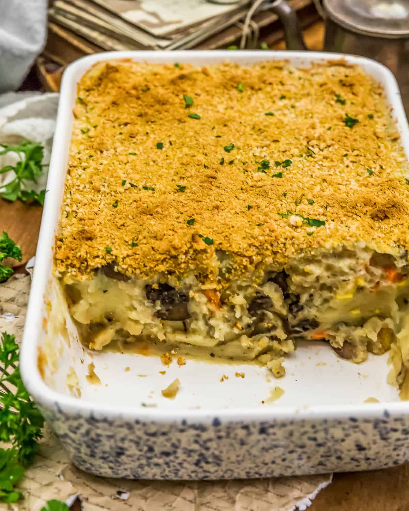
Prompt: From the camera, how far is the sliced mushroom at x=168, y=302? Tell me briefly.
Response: 447 millimetres, roughly.

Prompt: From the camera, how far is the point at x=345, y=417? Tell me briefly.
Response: 370 millimetres, roughly.

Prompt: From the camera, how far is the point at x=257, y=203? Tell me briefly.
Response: 451 millimetres, roughly.

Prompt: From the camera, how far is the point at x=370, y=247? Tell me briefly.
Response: 431 millimetres, roughly.

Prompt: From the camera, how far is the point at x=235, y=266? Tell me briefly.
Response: 434 millimetres, roughly.

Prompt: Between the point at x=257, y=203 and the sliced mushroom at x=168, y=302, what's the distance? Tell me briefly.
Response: Roughly 74 millimetres.

